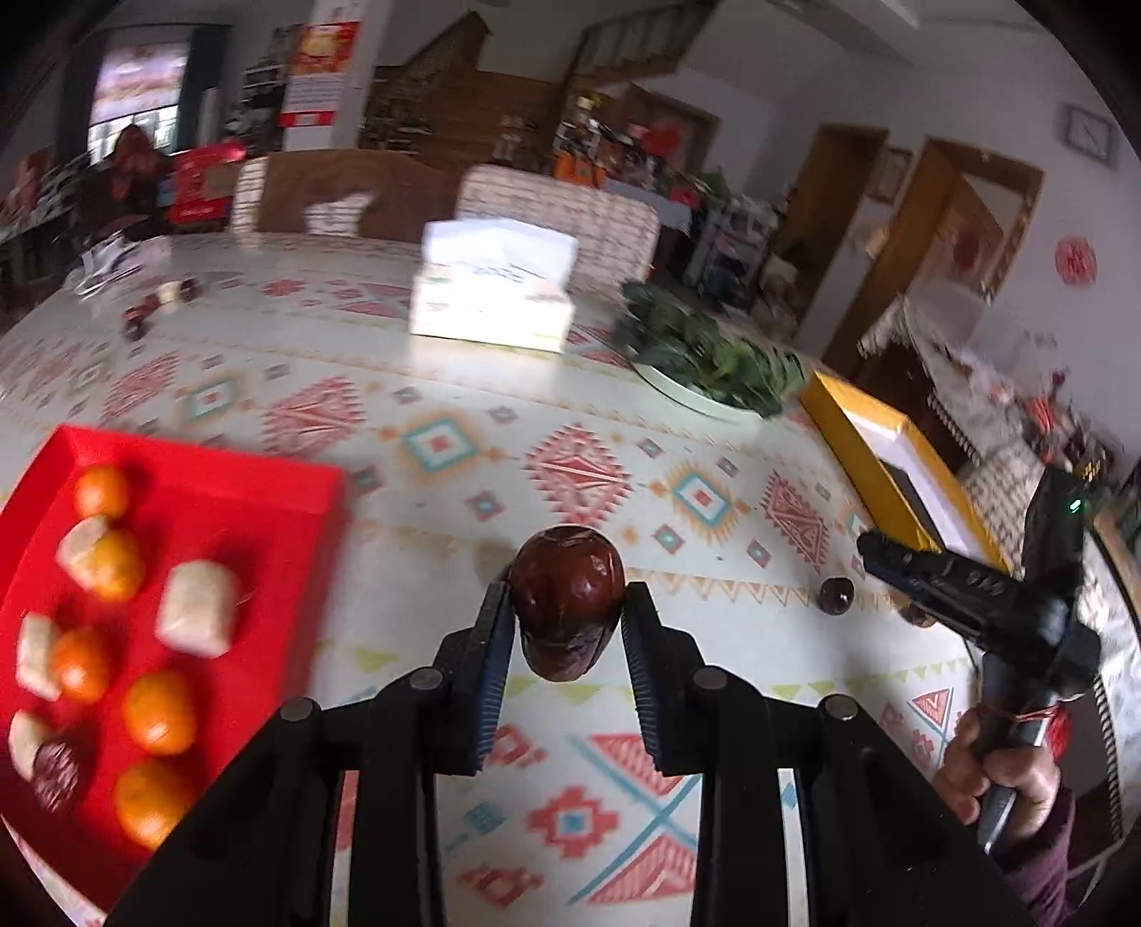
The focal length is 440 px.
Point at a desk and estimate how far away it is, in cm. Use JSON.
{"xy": [500, 400], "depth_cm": 32.0}
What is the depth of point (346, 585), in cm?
18.4
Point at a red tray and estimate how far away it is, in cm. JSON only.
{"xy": [286, 493], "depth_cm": 19.1}
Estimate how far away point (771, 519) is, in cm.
31.0
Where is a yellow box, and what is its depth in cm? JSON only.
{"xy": [867, 457], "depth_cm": 37.5}
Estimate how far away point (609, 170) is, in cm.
226.3
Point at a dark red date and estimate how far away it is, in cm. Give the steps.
Position in the image: (568, 607)
Opposite edges: (516, 616), (625, 587)
Size in pixels = √((625 - 516)² + (616 - 587)²) = 113 px
Physical size ≈ 2.9 cm
Distance from the camera = focal length × physical size / size in pixels = 440 × 2.9 / 113 = 11.3 cm
